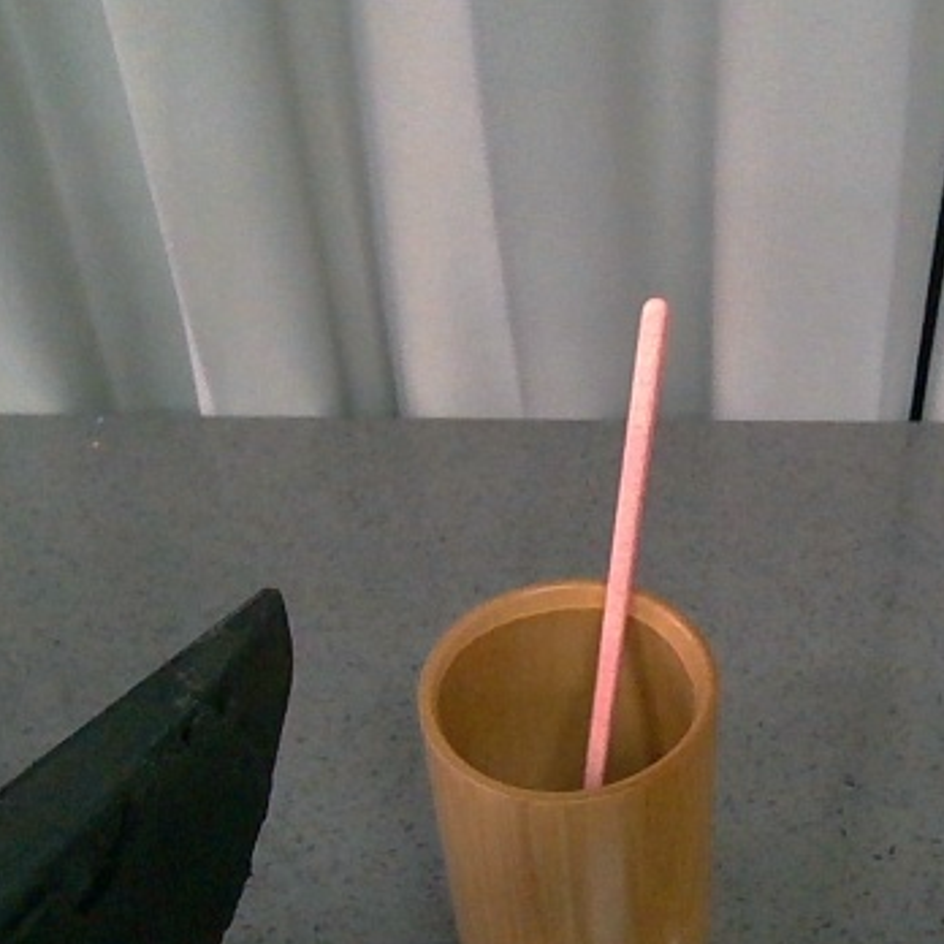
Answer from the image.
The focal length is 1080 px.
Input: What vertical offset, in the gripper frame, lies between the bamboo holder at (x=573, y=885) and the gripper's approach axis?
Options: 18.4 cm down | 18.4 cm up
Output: 18.4 cm down
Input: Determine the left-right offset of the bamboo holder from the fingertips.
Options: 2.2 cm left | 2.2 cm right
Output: 2.2 cm left
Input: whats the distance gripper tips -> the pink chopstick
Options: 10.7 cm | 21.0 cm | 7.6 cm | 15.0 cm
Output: 21.0 cm
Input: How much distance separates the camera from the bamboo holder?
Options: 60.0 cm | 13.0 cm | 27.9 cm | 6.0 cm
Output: 27.9 cm
